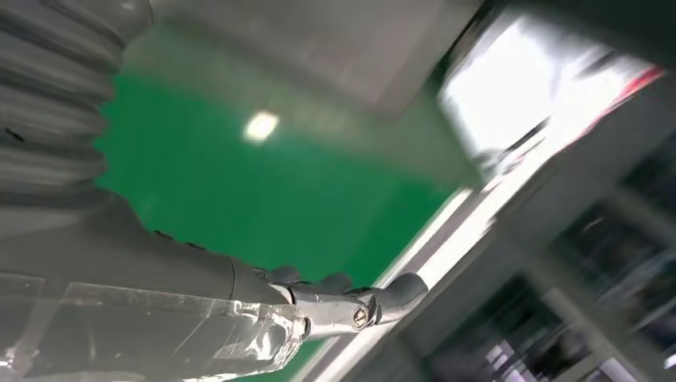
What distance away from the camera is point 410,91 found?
40.5 cm

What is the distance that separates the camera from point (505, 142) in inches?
19.92

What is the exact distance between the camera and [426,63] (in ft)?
1.254
